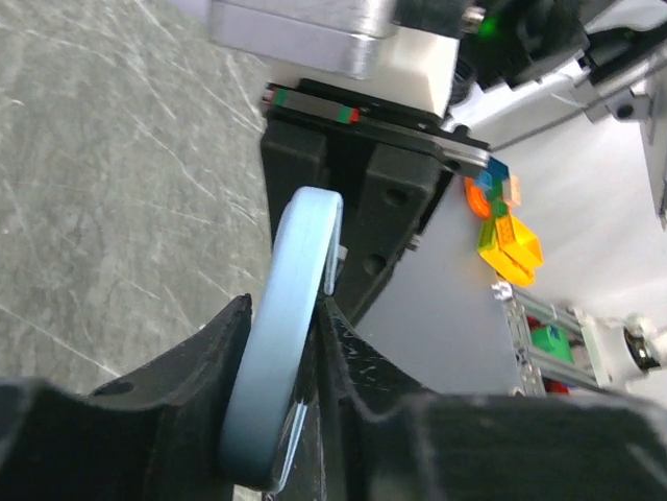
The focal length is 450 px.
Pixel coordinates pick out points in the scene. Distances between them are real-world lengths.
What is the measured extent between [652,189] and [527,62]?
563 mm

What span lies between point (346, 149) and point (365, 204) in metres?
0.020

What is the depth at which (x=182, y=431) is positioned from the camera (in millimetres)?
64

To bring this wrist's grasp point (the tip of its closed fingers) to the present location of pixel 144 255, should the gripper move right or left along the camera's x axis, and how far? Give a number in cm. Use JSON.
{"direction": "left", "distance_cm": 15.8}

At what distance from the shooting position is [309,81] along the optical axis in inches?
6.05

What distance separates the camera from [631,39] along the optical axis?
1.294ft

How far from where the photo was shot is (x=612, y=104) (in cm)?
75.7

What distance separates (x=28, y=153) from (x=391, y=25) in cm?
38.6

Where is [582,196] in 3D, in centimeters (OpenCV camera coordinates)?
(72.1, -15.6, 135.5)

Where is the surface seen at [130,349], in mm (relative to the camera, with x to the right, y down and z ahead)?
(-169, 82, 362)

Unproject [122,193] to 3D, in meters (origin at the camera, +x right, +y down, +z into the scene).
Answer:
(-0.201, -0.054, 0.415)

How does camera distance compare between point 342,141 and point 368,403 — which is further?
point 342,141

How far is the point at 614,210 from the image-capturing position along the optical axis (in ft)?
4.706

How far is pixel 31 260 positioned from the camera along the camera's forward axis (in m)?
0.337

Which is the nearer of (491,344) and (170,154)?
(170,154)

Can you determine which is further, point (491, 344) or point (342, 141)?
point (491, 344)

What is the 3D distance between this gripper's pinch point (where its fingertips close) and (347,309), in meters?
0.041

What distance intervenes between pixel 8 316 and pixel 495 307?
2.407ft

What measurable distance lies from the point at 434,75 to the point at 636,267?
198.3 centimetres

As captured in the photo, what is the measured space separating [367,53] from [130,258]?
359 millimetres

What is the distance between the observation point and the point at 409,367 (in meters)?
0.589

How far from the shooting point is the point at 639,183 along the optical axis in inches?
52.21

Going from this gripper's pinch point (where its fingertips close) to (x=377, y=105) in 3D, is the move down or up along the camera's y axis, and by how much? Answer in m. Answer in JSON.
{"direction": "up", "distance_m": 0.066}

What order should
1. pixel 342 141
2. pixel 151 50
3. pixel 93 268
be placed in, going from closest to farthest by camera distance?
pixel 342 141 → pixel 93 268 → pixel 151 50

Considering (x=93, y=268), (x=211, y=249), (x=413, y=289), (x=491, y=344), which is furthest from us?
(x=491, y=344)

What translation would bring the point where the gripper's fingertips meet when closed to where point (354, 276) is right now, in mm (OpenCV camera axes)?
(25, -8, 28)

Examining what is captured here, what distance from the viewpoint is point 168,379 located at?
79 mm
